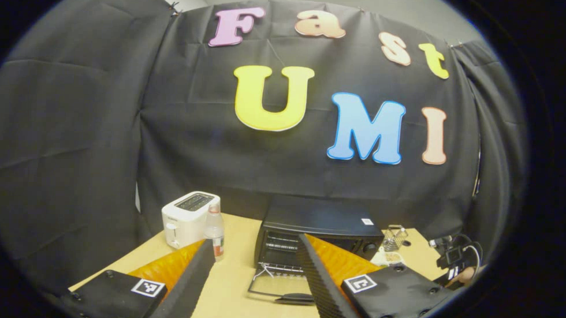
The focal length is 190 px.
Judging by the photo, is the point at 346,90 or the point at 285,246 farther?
the point at 346,90

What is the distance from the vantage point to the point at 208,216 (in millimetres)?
455

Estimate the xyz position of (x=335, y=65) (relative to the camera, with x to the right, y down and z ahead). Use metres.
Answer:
(0.259, -0.476, 0.725)

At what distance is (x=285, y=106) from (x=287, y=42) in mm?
381

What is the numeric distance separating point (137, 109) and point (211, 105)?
0.401 m

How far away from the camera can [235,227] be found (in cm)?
70.4

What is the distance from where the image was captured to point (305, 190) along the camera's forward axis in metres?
0.774

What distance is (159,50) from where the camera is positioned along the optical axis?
705 millimetres

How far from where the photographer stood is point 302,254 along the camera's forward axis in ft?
0.433

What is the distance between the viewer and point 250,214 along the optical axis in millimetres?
816

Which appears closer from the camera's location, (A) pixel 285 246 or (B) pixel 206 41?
(A) pixel 285 246

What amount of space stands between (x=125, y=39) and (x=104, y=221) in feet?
3.318

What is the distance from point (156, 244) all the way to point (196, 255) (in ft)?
1.827

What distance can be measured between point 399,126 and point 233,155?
30.61 inches

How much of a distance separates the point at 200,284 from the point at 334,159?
72.3cm

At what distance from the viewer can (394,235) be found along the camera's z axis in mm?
604

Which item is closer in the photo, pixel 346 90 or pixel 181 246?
pixel 181 246

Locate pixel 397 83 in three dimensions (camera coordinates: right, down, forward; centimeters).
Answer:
(58.5, -40.5, 70.7)

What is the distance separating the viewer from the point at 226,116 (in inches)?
29.87

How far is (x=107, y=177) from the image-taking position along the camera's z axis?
1.723ft

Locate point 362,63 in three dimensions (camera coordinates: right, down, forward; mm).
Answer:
(404, -499, 710)
